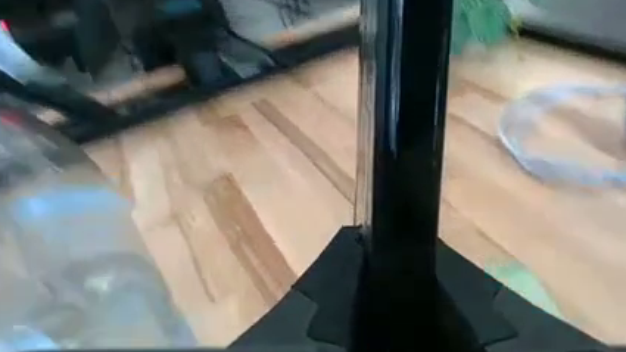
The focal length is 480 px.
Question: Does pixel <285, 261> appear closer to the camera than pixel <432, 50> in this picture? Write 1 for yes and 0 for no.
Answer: 0

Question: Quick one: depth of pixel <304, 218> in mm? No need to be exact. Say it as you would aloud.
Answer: three hundred ninety-five millimetres

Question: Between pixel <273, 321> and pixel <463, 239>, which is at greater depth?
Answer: pixel <463, 239>

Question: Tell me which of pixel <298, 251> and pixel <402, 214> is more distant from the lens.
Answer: pixel <298, 251>

